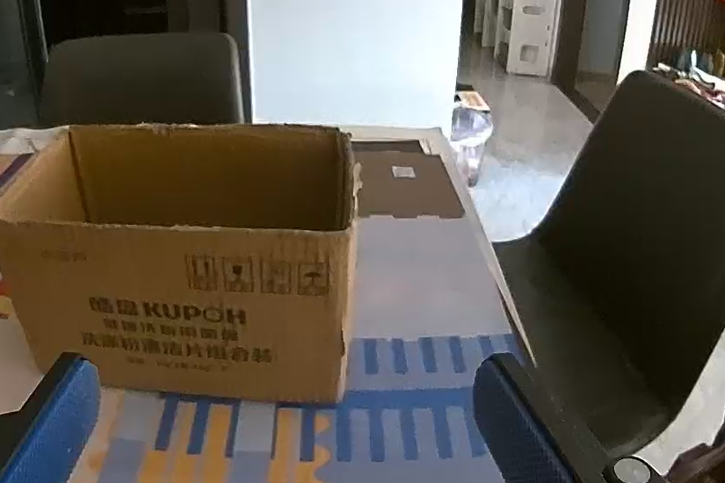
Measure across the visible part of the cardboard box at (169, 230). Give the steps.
Real size ≈ 20.2 cm
Edge pixels: (164, 390), (173, 126)
Apparent size = √((173 - 164)² + (390 - 126)²) = 264 px
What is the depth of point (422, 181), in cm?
64.5
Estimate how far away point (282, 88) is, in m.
1.54
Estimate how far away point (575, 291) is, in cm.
78.6
